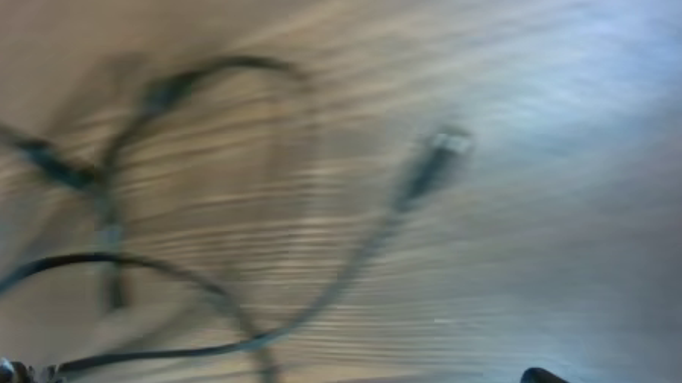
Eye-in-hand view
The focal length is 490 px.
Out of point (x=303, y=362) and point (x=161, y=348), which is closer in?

Point (x=303, y=362) sits closer.

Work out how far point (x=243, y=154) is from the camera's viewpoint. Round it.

Estimated at 25 centimeters.

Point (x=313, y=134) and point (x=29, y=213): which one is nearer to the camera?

Closer: point (x=313, y=134)

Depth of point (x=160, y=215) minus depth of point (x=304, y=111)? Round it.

Point (x=160, y=215) is 6 centimeters farther back.

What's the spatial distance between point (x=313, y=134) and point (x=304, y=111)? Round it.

Around 1 centimeter, point to point.

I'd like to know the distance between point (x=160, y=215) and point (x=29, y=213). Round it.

Looks like 16 centimeters.

